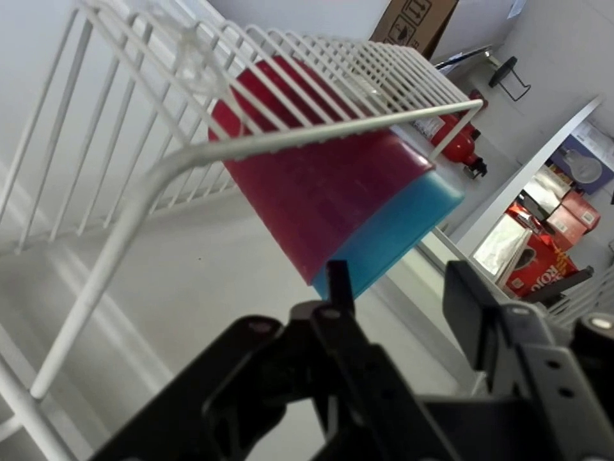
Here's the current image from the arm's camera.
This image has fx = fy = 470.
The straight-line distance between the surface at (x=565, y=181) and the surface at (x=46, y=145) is 40 inches.
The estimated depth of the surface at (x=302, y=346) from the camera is 5 inches.
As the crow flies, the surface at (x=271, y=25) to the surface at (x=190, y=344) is 39 inches.
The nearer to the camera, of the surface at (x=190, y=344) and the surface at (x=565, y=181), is the surface at (x=190, y=344).
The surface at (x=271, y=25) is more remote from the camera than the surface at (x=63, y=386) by 35 inches.
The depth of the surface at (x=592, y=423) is 3 inches.
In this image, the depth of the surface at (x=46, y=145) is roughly 10 inches.
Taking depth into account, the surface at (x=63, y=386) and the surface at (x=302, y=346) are 5 inches apart.
